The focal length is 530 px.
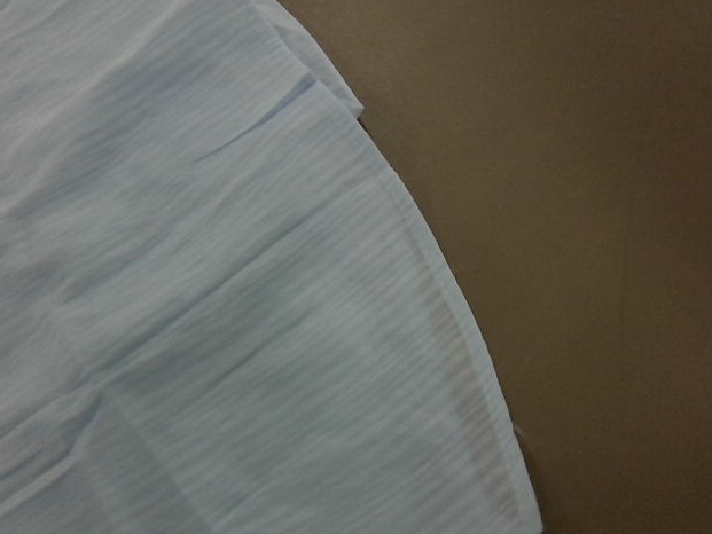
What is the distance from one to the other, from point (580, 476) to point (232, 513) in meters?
0.133

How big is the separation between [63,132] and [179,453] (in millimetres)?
165

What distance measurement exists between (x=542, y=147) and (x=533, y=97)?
2.5cm

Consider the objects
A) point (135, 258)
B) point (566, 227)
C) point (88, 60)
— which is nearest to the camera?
point (566, 227)

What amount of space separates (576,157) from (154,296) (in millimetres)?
194

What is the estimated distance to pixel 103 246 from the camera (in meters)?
0.249

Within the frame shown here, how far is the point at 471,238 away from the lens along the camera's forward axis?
0.732 feet

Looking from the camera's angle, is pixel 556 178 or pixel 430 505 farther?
pixel 556 178

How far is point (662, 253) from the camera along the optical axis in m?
0.209

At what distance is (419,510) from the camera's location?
7.76 inches

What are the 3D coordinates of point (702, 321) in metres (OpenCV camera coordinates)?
(0.132, 0.021, 0.200)

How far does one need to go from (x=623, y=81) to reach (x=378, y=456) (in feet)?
0.626

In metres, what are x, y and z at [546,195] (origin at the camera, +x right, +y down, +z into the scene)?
(0.080, -0.030, 0.223)

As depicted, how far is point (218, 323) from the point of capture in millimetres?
230

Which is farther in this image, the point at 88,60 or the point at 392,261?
the point at 88,60

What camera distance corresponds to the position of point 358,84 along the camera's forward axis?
0.832ft

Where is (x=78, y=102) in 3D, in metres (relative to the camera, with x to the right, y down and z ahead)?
(-0.137, -0.081, 0.263)

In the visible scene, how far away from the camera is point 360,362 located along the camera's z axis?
0.708ft

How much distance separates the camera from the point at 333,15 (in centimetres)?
26.6

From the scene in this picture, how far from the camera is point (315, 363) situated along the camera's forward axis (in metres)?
0.219

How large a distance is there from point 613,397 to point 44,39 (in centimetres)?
32.5

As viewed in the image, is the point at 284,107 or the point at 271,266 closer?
the point at 271,266

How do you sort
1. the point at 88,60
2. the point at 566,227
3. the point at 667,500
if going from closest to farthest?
the point at 667,500 → the point at 566,227 → the point at 88,60
